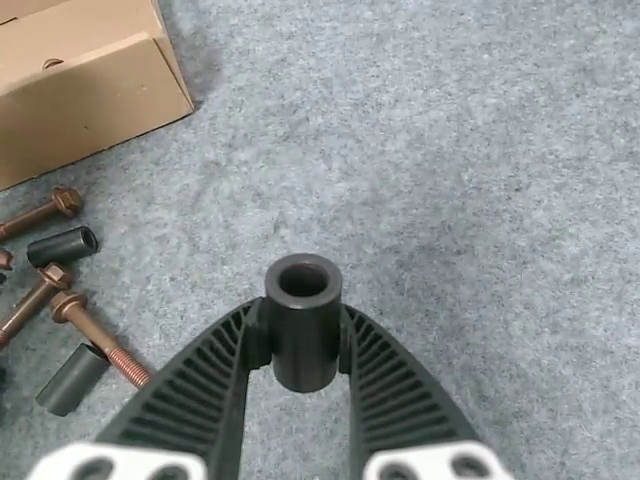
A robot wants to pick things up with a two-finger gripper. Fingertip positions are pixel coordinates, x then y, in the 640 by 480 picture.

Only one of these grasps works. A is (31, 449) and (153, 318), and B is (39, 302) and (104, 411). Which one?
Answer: A

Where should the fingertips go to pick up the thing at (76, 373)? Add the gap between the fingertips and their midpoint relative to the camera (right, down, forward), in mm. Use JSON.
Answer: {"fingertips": [[36, 429], [123, 309]], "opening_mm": 73, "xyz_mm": [-136, 69, 248]}

